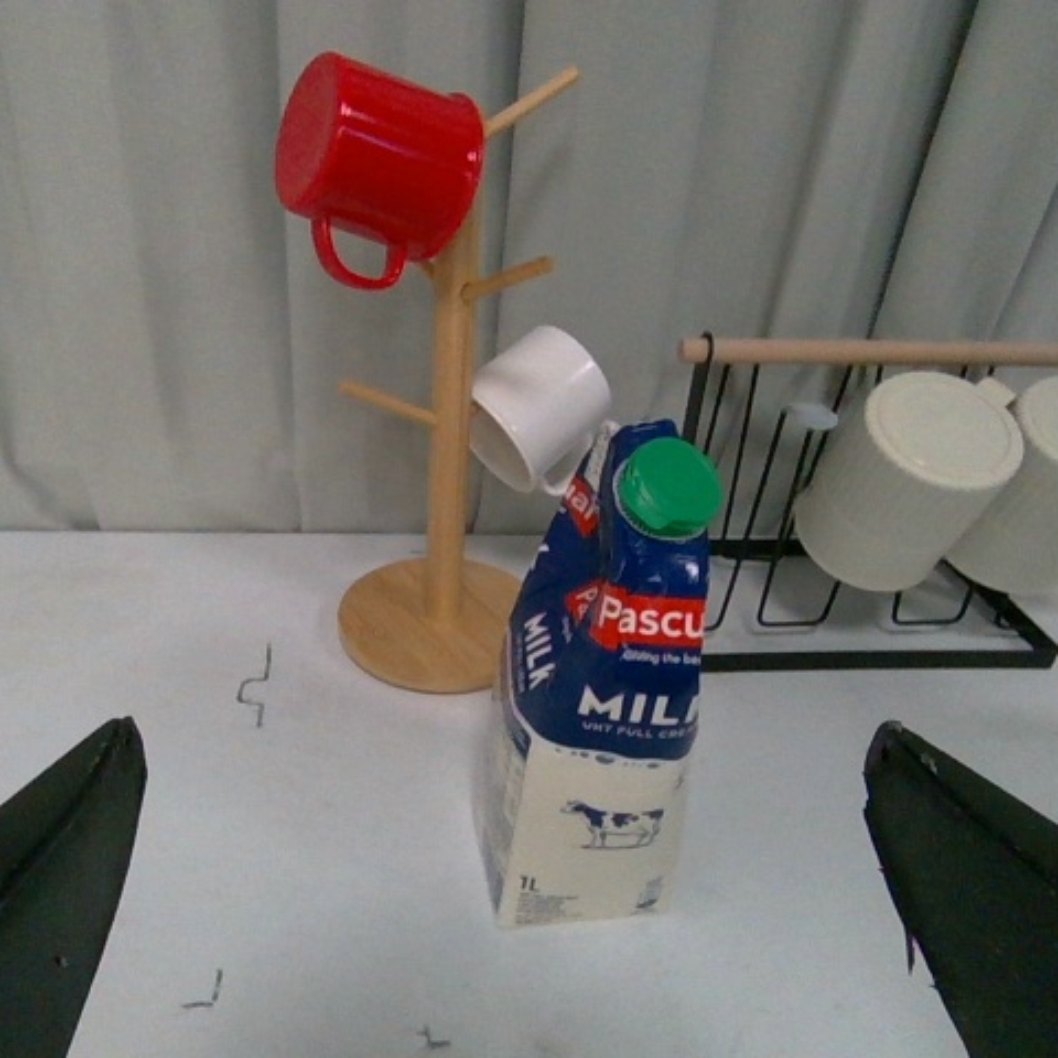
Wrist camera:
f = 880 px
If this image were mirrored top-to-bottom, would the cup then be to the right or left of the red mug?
right
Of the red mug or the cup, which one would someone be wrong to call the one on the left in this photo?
the cup
